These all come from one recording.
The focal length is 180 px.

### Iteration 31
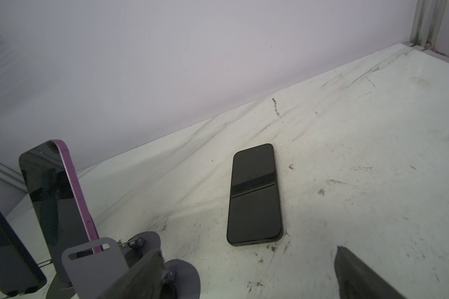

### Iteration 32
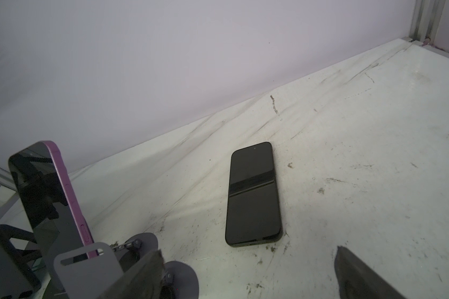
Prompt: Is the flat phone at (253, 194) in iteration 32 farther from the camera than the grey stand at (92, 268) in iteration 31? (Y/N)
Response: Y

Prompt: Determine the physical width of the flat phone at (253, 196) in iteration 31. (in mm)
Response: 73 mm

